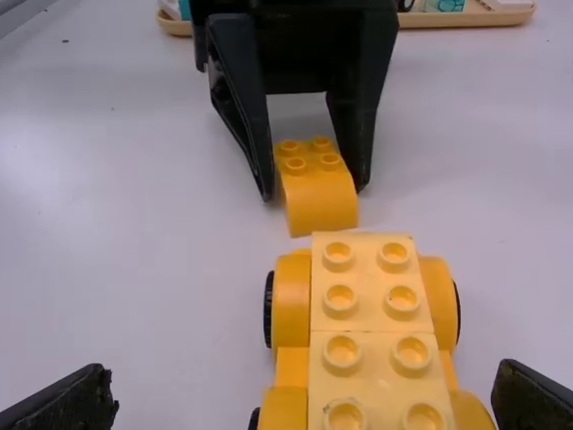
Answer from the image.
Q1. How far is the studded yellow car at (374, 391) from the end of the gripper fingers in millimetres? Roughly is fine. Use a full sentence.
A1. The gap from the gripper tips to the studded yellow car at (374, 391) is around 17 millimeters.

